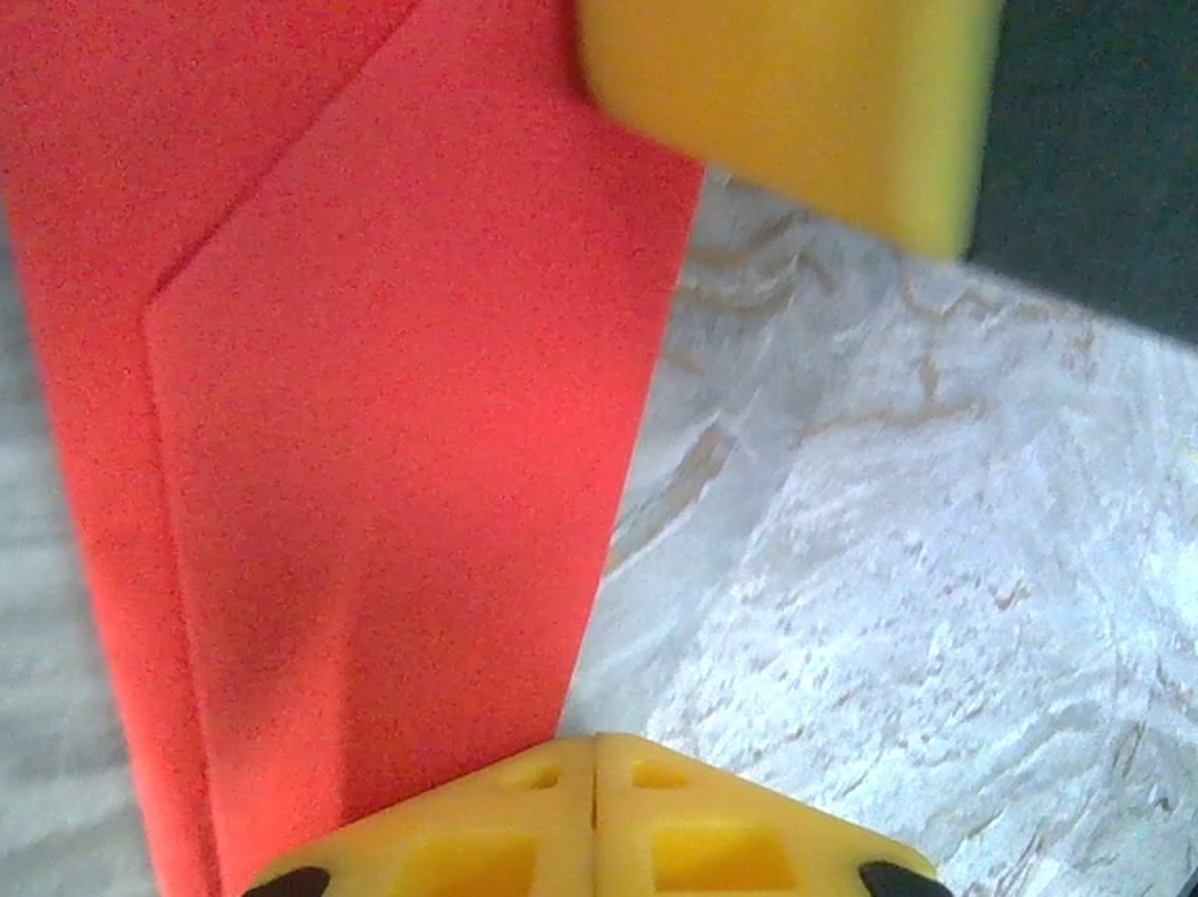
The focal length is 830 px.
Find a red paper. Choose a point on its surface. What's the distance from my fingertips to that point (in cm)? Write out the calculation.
Where the fingertips would meet: pixel (587, 781), depth ≈ 9.3 cm
Red paper: pixel (347, 265), depth ≈ 6.8 cm
Forward = object depth - fingertip depth = 6.8 - 9.3 = -2.5 cm
Right of the fingertips ≈ -2.0 cm
Down from the fingertips ≈ -5.2 cm
Total distance = √(forward² + right² + down²) = √((-2.5)² + (-2.0)² + (-5.2)²) = 6.1 cm
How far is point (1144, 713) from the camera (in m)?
0.20
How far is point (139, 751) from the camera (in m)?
0.07
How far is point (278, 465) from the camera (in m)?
0.07
